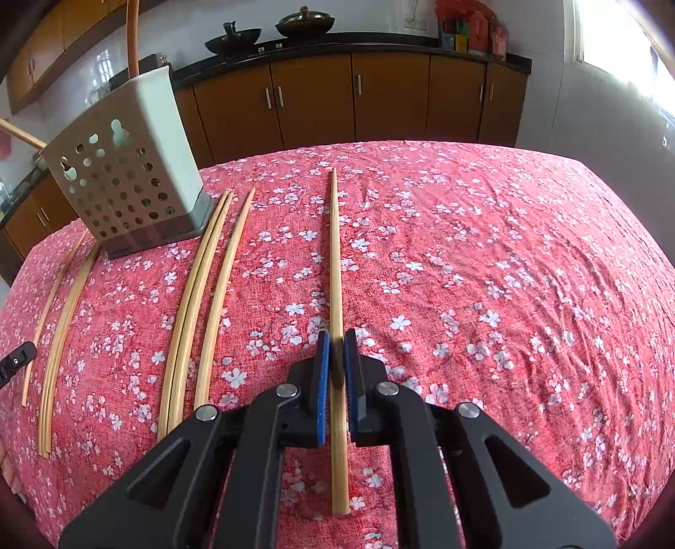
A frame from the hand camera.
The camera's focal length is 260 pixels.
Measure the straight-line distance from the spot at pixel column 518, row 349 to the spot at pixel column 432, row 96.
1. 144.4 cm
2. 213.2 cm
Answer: 1.
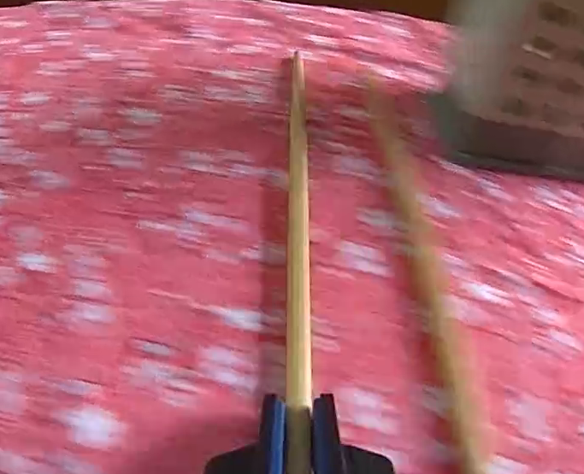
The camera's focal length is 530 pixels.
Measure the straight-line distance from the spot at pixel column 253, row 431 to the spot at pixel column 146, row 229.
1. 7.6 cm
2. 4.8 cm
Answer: 1.
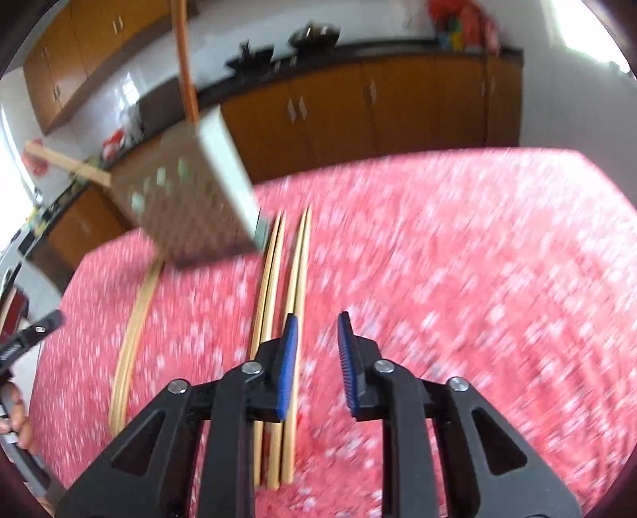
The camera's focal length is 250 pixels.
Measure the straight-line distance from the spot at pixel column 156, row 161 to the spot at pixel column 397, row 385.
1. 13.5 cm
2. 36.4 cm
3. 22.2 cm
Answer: 3.
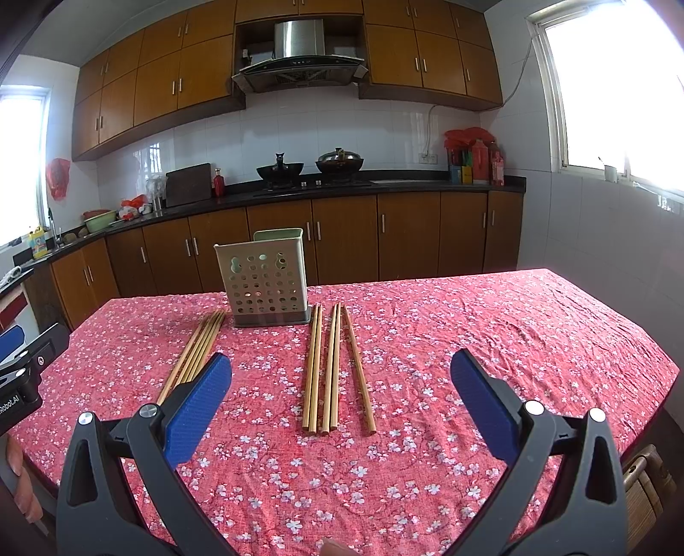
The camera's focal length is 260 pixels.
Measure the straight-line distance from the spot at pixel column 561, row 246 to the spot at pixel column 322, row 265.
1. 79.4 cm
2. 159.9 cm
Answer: 2.
